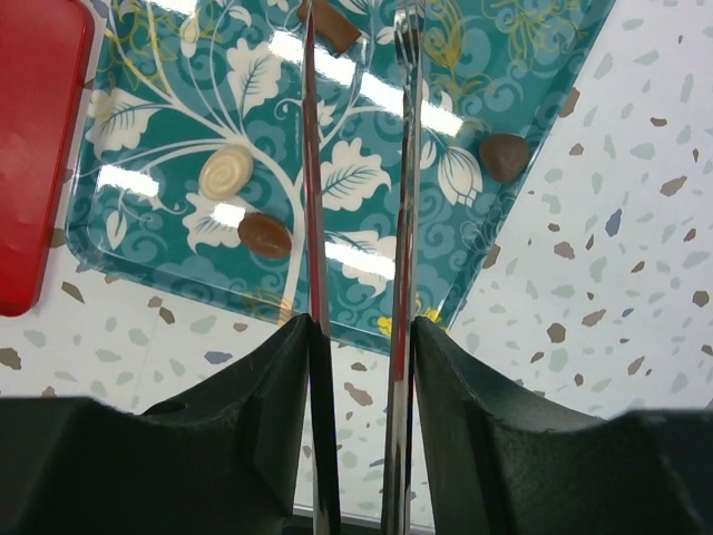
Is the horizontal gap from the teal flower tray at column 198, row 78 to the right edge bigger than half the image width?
yes

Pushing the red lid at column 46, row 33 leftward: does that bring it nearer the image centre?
no

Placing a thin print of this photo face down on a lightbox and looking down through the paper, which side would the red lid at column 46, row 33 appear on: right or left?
right

